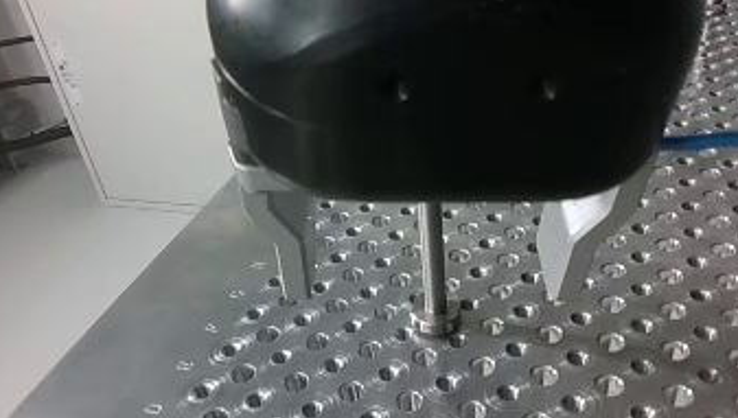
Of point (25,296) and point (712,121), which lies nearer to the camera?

point (712,121)

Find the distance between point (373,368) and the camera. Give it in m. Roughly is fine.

0.2

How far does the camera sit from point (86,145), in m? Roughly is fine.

1.7

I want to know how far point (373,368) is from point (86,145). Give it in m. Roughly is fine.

1.6

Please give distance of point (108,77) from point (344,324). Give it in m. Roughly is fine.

1.4

